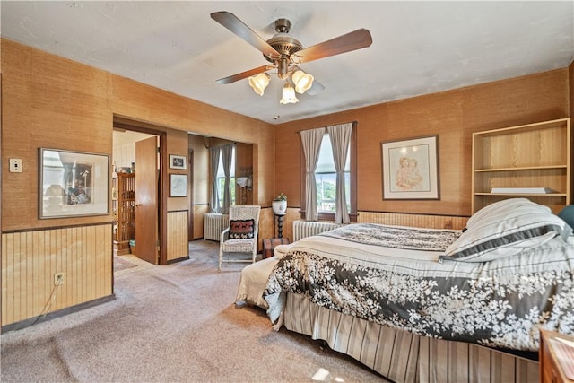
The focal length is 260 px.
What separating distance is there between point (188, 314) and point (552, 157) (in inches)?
161

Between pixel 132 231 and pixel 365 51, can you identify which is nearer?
pixel 365 51

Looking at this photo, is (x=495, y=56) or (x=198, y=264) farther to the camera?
(x=198, y=264)

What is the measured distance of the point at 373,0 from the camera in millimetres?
1757

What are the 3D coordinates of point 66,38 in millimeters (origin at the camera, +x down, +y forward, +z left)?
(-1312, 2211, 1884)

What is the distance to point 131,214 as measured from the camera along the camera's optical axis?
17.1 feet

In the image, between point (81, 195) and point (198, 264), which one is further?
point (198, 264)

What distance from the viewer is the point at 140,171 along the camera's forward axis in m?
4.68

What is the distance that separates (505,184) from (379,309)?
2527 mm

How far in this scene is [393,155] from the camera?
12.4 ft

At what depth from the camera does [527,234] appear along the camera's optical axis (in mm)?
1364

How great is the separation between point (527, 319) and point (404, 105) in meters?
3.10

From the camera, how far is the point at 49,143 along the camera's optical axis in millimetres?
2463

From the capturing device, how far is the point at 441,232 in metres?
2.74

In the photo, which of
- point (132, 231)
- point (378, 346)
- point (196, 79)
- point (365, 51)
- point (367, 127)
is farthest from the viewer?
point (132, 231)

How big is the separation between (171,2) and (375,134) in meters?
3.10

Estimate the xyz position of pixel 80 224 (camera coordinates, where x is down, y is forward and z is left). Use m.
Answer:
(0.34, 2.66, 2.13)

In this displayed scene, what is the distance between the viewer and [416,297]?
1526 millimetres

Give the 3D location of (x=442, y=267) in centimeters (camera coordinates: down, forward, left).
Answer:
(45, 154, -93)

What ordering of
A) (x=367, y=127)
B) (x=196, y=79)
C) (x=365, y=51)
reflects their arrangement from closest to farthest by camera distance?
(x=365, y=51)
(x=196, y=79)
(x=367, y=127)

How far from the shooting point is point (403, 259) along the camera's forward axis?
5.53 feet

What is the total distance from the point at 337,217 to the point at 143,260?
3457 mm

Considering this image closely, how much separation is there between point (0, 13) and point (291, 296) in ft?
10.1
